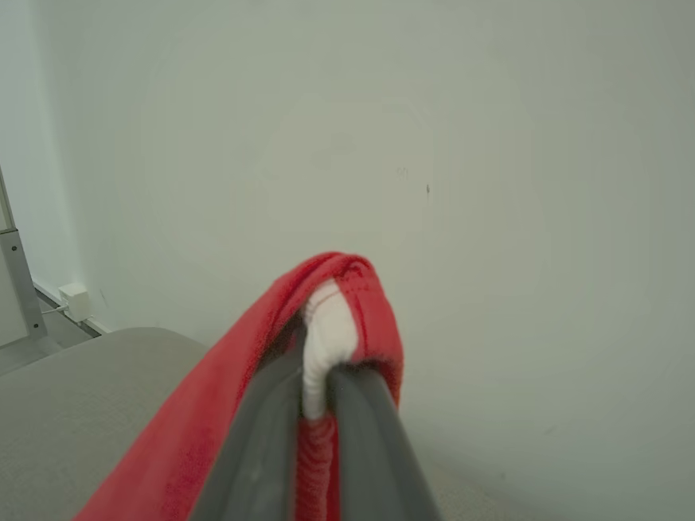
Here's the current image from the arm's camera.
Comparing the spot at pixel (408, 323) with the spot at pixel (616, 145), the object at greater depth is the spot at pixel (408, 323).
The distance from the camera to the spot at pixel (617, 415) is 38.9 cm.
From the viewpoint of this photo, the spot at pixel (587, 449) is 41.0 cm away.
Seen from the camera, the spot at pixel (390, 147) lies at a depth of 48.1 cm.
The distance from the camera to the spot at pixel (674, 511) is 37.1 cm.
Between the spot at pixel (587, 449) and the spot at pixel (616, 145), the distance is 31.1 cm.
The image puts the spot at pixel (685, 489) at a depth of 36.2 cm.
